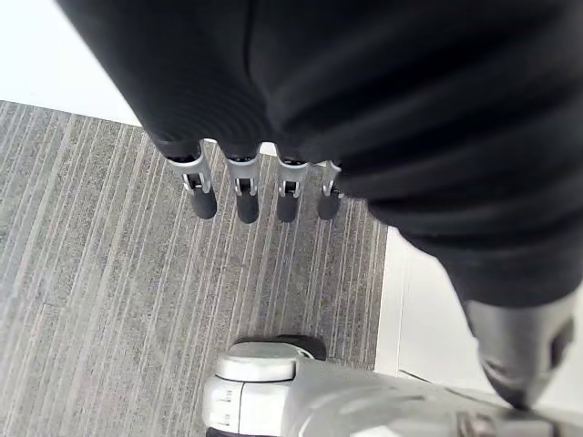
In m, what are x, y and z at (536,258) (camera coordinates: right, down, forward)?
(0.054, 0.007, 0.063)

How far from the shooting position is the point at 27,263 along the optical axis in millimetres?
519

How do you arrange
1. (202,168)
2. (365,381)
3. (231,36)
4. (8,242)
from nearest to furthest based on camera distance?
(231,36) < (202,168) < (365,381) < (8,242)

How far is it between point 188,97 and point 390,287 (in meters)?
0.56

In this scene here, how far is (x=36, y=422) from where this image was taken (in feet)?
1.56

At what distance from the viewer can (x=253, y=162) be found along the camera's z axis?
0.14 m

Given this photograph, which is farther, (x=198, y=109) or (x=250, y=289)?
(x=250, y=289)

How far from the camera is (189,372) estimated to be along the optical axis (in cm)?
52.1

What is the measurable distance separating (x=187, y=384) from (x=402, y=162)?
1.967 feet

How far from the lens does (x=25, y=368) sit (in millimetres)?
489

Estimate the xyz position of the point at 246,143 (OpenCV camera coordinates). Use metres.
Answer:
(-0.017, -0.026, 0.086)

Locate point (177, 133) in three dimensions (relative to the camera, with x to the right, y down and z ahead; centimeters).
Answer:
(-3.7, -2.8, 8.3)

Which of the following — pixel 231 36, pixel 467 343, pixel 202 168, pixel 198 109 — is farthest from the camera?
pixel 467 343

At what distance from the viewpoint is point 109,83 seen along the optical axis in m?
0.49

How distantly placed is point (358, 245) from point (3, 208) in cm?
71.2

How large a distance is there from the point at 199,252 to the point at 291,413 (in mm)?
421

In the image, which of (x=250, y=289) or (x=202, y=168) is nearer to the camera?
(x=202, y=168)

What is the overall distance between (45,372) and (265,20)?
703 mm

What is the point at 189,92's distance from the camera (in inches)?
2.60

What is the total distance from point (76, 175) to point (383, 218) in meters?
0.69

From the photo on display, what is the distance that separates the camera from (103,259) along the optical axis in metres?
0.54

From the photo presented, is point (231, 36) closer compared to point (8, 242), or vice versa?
point (231, 36)

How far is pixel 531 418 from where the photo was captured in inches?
4.59
